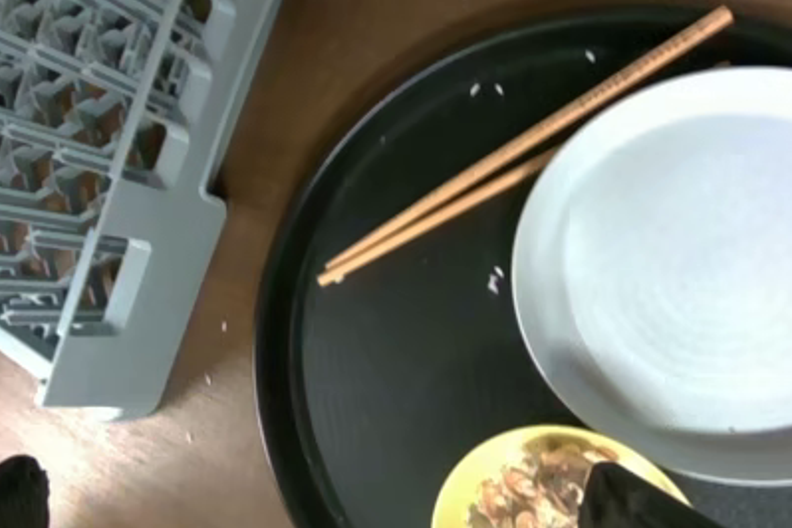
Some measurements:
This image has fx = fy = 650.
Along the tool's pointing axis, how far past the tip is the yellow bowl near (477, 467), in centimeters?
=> 17.7 centimeters
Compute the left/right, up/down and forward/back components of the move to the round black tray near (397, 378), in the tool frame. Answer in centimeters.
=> 5.0 centimeters to the right / 15.0 centimeters down / 24.2 centimeters forward
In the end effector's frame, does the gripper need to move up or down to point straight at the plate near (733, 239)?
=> down
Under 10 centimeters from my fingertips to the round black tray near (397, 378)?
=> no
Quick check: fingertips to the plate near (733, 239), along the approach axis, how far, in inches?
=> 8.2 inches
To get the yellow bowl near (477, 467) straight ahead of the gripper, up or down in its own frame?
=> down
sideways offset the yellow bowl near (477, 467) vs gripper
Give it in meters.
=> 0.082 meters to the right
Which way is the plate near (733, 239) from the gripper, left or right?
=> right
